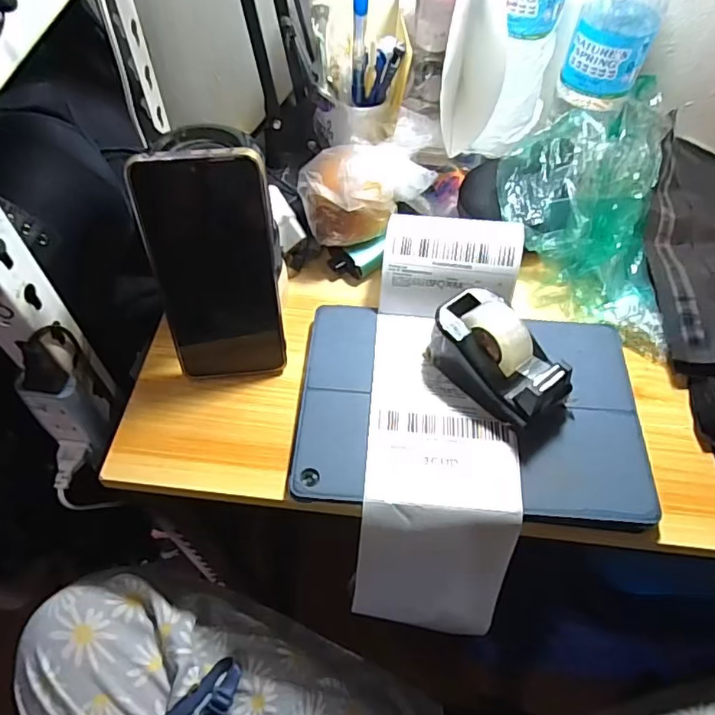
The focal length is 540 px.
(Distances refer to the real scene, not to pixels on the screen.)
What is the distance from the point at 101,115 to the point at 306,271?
210 mm

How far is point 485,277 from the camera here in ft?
1.343

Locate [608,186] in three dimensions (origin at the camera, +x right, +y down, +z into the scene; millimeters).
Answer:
(204, -139, 440)

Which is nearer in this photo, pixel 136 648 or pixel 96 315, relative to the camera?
pixel 136 648

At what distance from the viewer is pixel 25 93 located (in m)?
0.394

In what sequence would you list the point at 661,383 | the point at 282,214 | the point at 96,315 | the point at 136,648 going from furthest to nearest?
1. the point at 96,315
2. the point at 282,214
3. the point at 661,383
4. the point at 136,648

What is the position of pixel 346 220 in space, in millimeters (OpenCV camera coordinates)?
(-9, -111, 439)

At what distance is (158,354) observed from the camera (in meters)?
0.422

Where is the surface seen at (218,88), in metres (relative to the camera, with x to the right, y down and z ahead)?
(-0.144, -0.280, 0.564)

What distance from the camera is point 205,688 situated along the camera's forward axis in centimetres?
38.4

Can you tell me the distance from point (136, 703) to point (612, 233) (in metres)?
0.497

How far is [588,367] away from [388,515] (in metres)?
0.188

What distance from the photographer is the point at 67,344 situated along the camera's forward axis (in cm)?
38.9

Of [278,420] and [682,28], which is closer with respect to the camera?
[278,420]

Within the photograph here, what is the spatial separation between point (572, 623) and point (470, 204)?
61.0 centimetres

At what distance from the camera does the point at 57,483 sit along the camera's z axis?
41.9 centimetres

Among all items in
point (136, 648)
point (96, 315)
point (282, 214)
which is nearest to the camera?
point (136, 648)

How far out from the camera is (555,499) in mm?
354

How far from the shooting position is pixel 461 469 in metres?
0.362

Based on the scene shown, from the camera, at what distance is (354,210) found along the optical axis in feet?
1.416

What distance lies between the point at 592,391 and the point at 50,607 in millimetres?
419

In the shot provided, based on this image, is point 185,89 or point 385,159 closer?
point 385,159

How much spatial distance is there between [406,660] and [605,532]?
1.981 ft
